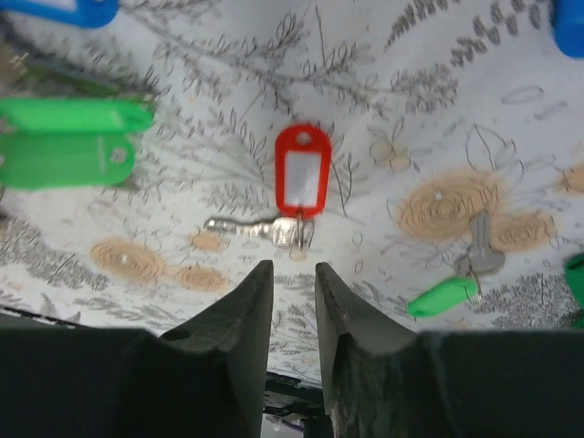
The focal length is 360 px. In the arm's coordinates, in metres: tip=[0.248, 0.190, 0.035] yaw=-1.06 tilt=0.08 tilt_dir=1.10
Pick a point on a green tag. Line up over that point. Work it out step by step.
Green tag: pixel (37, 161)
Going straight down, the gripper lands at: (296, 219)
Error right in the picture ~ -0.088 m
Error up in the picture ~ 0.048 m
Picture right, in the arm's axes = (cos(yaw), sin(yaw)) = (cos(-1.06), sin(-1.06)) = (0.489, -0.872)
Picture up, in the arm's axes = (-sin(yaw), cos(yaw)) = (0.872, 0.489)
Move = error right * picture right + error up * picture up = -0.088 * (0.489, -0.872) + 0.048 * (0.872, 0.489) = (-0.001, 0.100) m
Target = tip + move = (0.248, 0.190) + (-0.001, 0.100) = (0.247, 0.290) m
Distance to move = sqrt((-0.001)**2 + 0.100**2) = 0.100 m
Lined up already (within 0.02 m)? 0.100 >= 0.02, so no
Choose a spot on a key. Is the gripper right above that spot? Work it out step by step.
Key: pixel (280, 232)
Going straight down, the gripper lands at: (296, 219)
Error right in the picture ~ -0.008 m
Error up in the picture ~ -0.010 m
Picture right, in the arm's axes = (cos(yaw), sin(yaw)) = (cos(-1.06), sin(-1.06)) = (0.489, -0.872)
Picture up, in the arm's axes = (-sin(yaw), cos(yaw)) = (0.872, 0.489)
Move = error right * picture right + error up * picture up = -0.008 * (0.489, -0.872) + (-0.010) * (0.872, 0.489) = (-0.013, 0.002) m
Target = tip + move = (0.248, 0.190) + (-0.013, 0.002) = (0.235, 0.192) m
Distance to move = sqrt((-0.013)**2 + 0.002**2) = 0.013 m
Lined up (within 0.02 m)? 0.013 < 0.02, so yes
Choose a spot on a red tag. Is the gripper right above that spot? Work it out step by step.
Red tag: pixel (303, 146)
Going straight down, the gripper lands at: (296, 219)
Error right in the picture ~ 0.003 m
Error up in the picture ~ 0.042 m
Picture right, in the arm's axes = (cos(yaw), sin(yaw)) = (cos(-1.06), sin(-1.06)) = (0.489, -0.872)
Picture up, in the arm's axes = (-sin(yaw), cos(yaw)) = (0.872, 0.489)
Move = error right * picture right + error up * picture up = 0.003 * (0.489, -0.872) + 0.042 * (0.872, 0.489) = (0.038, 0.018) m
Target = tip + move = (0.248, 0.190) + (0.038, 0.018) = (0.286, 0.208) m
Distance to move = sqrt(0.038**2 + 0.018**2) = 0.042 m
Lined up (within 0.02 m)? 0.042 >= 0.02, so no
